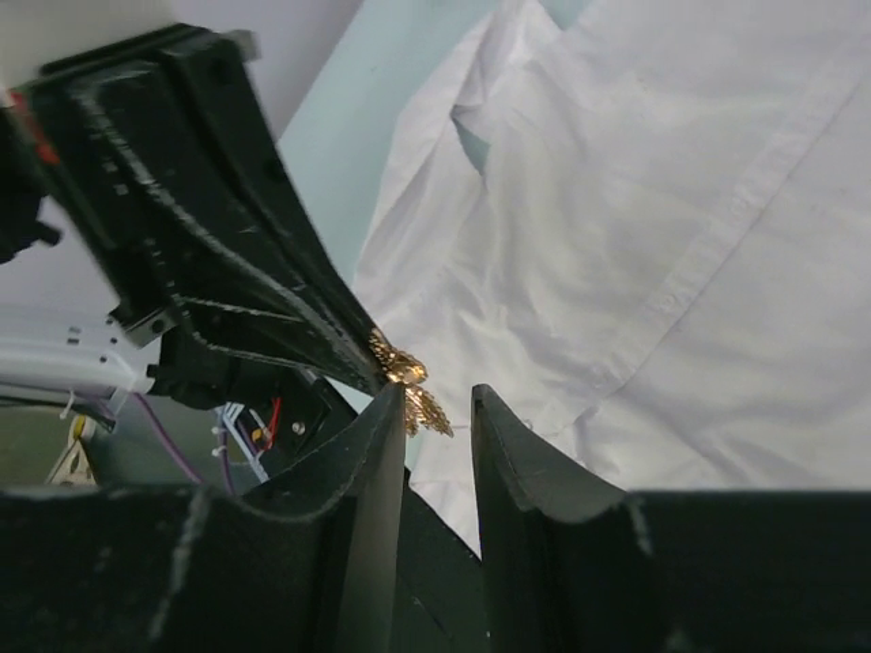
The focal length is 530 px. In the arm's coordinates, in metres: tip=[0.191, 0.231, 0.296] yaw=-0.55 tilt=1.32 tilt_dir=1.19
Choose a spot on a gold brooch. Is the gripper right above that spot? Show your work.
Gold brooch: pixel (400, 366)
Going straight down, the gripper lands at: (655, 476)
Gap right in the image: about -0.022 m
Gap up in the image: about 0.015 m
Image right, in the arm's axes = (cos(yaw), sin(yaw)) = (cos(-0.55), sin(-0.55)) = (0.853, -0.523)
Image up, in the arm's axes = (-sin(yaw), cos(yaw)) = (0.523, 0.853)
Move = gap right * image right + gap up * image up = -0.022 * (0.853, -0.523) + 0.015 * (0.523, 0.853) = (-0.011, 0.024) m
New position = tip + move = (0.191, 0.231) + (-0.011, 0.024) = (0.180, 0.255) m
Distance to move = sqrt((-0.011)^2 + 0.024^2) = 0.026 m
Lined up (within 0.02 m)? 0.026 >= 0.02, so no
